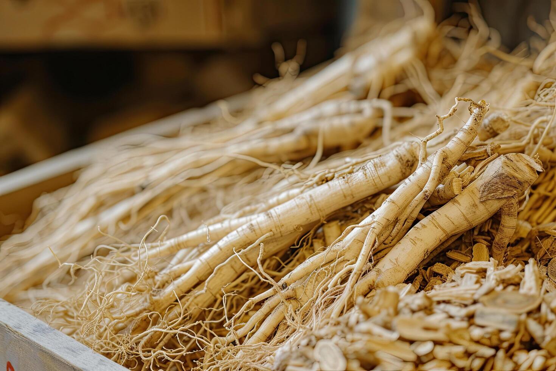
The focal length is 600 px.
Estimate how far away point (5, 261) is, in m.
0.471
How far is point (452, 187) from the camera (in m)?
0.320
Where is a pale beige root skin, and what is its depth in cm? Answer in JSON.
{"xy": [298, 215], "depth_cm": 35.2}
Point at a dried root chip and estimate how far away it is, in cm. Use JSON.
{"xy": [511, 301], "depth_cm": 26.5}
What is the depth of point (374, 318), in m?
0.268
